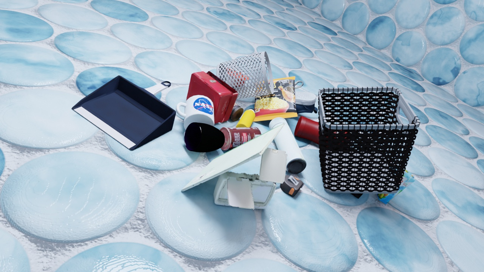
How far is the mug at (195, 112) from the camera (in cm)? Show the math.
Opposite edges: (175, 110), (214, 110)
Actual size ≈ 11.8 cm
Size in pixels = 214 - 175 = 39 px
Focal length ≈ 350 px
Distance = focal length * actual size / size in pixels = 350 * 11.8 / 39 = 105.9 cm
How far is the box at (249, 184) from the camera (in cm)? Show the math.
Opposite edges: (218, 178), (284, 178)
Actual size ≈ 15.6 cm
Size in pixels = 284 - 218 = 66 px
Distance = focal length * actual size / size in pixels = 350 * 15.6 / 66 = 82.7 cm
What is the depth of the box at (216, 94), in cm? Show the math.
Opposite edges: (190, 80), (231, 111)
Actual size ≈ 17.6 cm
Size in pixels = sqrt((231 - 190)^2 + (111 - 80)^2) = 51 px
Distance = focal length * actual size / size in pixels = 350 * 17.6 / 51 = 120.8 cm
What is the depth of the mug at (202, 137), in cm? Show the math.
Opposite edges: (184, 137), (224, 137)
Actual size ≈ 12.0 cm
Size in pixels = 224 - 184 = 40 px
Distance = focal length * actual size / size in pixels = 350 * 12.0 / 40 = 105.0 cm
